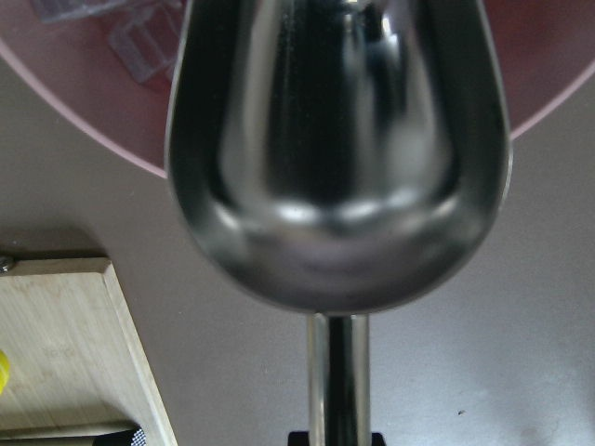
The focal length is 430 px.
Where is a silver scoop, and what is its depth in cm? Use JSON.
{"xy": [339, 153], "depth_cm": 9.8}
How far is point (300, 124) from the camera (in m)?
0.097
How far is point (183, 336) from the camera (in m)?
0.328
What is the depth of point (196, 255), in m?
0.286
